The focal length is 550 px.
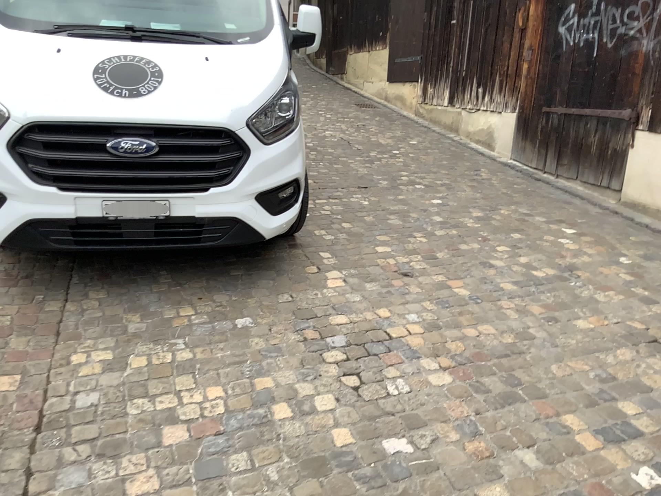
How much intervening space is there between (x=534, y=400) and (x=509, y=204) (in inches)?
117

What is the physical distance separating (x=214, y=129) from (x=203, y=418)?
1.37 meters

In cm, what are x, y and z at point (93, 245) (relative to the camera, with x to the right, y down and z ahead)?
(-135, -2, 319)

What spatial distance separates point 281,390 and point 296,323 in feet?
1.77

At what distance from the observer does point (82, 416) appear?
79.5 inches

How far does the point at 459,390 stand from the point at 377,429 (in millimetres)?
438

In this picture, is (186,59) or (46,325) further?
(186,59)

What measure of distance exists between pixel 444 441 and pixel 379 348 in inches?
24.7

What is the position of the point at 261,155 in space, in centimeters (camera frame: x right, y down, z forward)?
(-33, -48, 283)

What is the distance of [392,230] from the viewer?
402cm

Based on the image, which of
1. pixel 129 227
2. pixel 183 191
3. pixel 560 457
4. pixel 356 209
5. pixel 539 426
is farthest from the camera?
pixel 356 209

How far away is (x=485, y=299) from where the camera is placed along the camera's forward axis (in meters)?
3.04

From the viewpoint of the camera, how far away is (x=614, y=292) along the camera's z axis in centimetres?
319

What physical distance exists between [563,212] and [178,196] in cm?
346

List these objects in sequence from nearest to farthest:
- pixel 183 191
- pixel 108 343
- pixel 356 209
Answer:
pixel 108 343 → pixel 183 191 → pixel 356 209

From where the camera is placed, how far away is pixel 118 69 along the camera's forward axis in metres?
2.68

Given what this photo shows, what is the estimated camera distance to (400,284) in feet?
10.4

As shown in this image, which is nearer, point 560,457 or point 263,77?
point 560,457

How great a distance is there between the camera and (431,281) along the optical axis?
3232 mm

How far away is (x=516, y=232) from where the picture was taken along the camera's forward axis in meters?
4.12

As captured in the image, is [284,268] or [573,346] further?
[284,268]

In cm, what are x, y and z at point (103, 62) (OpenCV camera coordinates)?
(-109, -92, 270)

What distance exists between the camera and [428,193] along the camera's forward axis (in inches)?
195
